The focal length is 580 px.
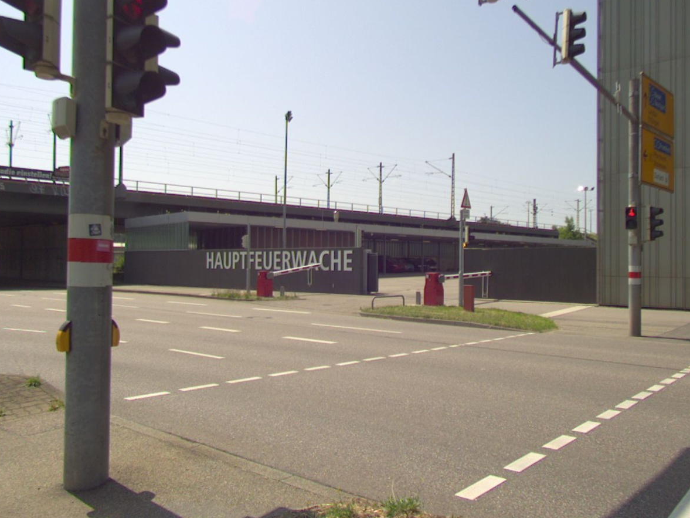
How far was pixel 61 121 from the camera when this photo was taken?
3.51 meters

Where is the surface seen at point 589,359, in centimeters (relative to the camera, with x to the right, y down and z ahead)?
(425, 170, 1033)

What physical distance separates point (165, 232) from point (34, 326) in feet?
87.4

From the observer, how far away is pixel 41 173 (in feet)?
135

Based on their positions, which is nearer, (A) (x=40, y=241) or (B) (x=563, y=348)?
(B) (x=563, y=348)

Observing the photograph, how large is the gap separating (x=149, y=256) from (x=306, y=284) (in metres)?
15.7

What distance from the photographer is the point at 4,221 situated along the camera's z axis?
49.8 meters

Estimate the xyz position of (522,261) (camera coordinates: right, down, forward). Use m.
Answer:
(7.32, 0.11, 24.48)

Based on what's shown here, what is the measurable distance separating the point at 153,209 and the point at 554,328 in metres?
40.3

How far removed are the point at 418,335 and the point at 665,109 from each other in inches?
341

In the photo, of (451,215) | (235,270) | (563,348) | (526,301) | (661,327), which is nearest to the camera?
(563,348)

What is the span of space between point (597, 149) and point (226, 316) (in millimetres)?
14834

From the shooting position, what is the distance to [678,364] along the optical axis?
987 cm

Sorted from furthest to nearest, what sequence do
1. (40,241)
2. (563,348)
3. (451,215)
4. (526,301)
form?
1. (451,215)
2. (40,241)
3. (526,301)
4. (563,348)

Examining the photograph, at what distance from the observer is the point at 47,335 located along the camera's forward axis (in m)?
12.6

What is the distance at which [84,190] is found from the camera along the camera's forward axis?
4349 cm

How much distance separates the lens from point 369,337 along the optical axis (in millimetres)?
13573

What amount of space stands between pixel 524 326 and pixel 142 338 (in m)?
9.83

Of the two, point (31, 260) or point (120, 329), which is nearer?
point (120, 329)

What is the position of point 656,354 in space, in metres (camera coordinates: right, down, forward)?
(5.95, 1.76, 11.39)

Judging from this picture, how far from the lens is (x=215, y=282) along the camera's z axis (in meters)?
36.8

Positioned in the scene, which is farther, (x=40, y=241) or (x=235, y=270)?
(x=40, y=241)

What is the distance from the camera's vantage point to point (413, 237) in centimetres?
5536
